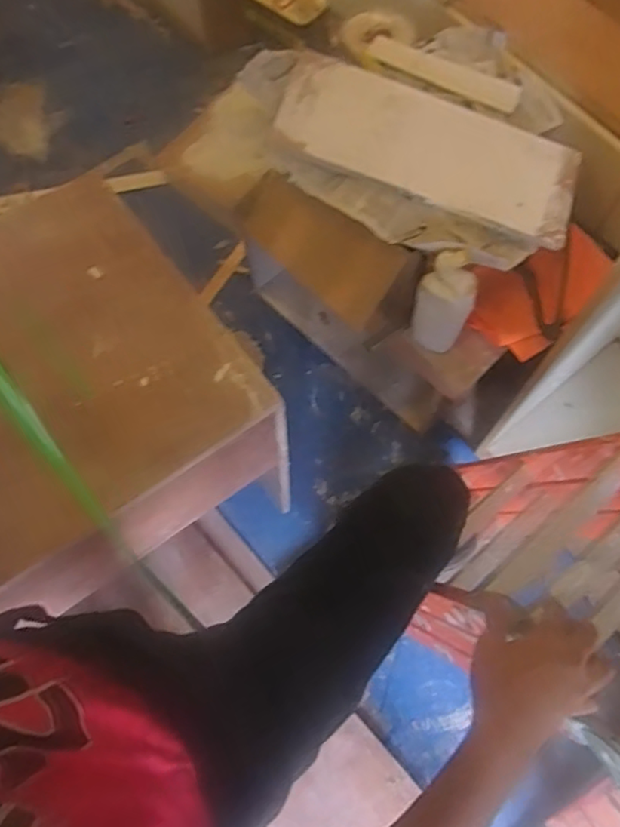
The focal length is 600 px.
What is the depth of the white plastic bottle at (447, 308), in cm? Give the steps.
Edge pixels: (465, 252), (419, 345)
Real size ≈ 18.8 cm
Apparent size = √((465 − 419)² + (345 − 252)²) = 104 px
Depth = focal length × real size ÷ apparent size = 600 × 18.8 ÷ 104 = 108.5 cm
